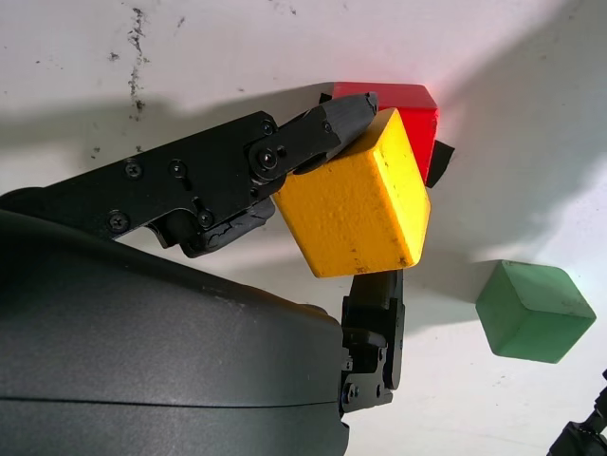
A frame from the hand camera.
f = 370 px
Determine the distance from the red block near x=408, y=109 to the spot at pixel x=502, y=105.
A: 75mm
B: 121mm
C: 194mm
D: 46mm
Answer:
A
Is the separation between the red block near x=408, y=109 and the camera under 80mm?
A: Yes
B: No
Answer:
B
Can you see whether the spot at pixel x=591, y=384 or the spot at pixel x=470, y=155 is farther from the camera?
A: the spot at pixel x=591, y=384
B: the spot at pixel x=470, y=155
Answer:
A
Is the spot at pixel x=502, y=105 nearer than 100mm to the camera or not?
A: No
B: Yes
Answer:
A
